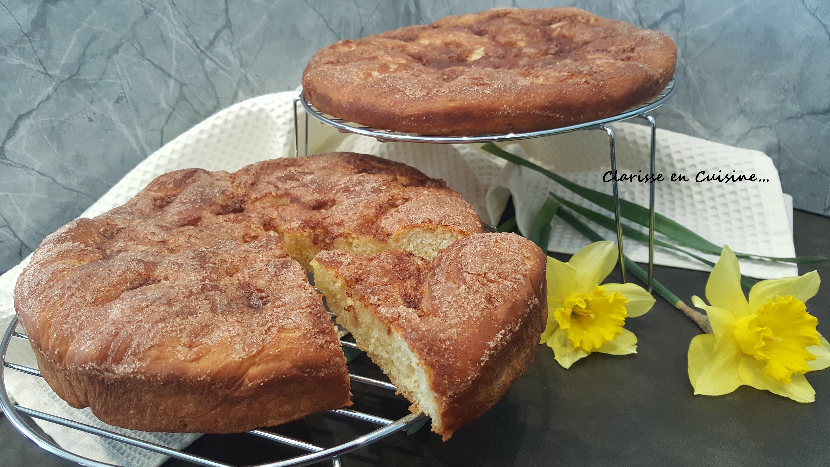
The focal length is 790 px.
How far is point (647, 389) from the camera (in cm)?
46.8
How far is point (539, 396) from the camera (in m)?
0.466
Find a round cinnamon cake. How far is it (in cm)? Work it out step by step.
Pixel: (221, 289)
Endpoints: (38, 362), (456, 193)
Apparent size = sqrt((456 - 38)^2 + (362 - 193)^2) = 451 px
Real size ≈ 23.1 cm
Depth = focal length * real size / apparent size = 790 * 23.1 / 451 = 40.5 cm
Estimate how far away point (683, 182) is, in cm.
62.1
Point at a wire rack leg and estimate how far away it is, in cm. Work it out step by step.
Pixel: (651, 202)
Endpoints: (650, 115), (650, 292)
Apparent size = 292 - 115 = 177 px
Real size ≈ 11.0 cm
Depth = focal length * real size / apparent size = 790 * 11.0 / 177 = 49.1 cm
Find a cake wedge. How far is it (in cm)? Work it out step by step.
Pixel: (444, 318)
Endpoints: (316, 285), (539, 335)
Apparent size = sqrt((539 - 316)^2 + (335 - 285)^2) = 229 px
Real size ≈ 11.4 cm
Depth = focal length * real size / apparent size = 790 * 11.4 / 229 = 39.3 cm
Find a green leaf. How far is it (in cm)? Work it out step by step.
Pixel: (638, 213)
Endpoints: (481, 148), (825, 260)
Apparent size = sqrt((825 - 481)^2 + (260 - 148)^2) = 362 px
Real size ≈ 26.7 cm
Depth = focal length * real size / apparent size = 790 * 26.7 / 362 = 58.3 cm
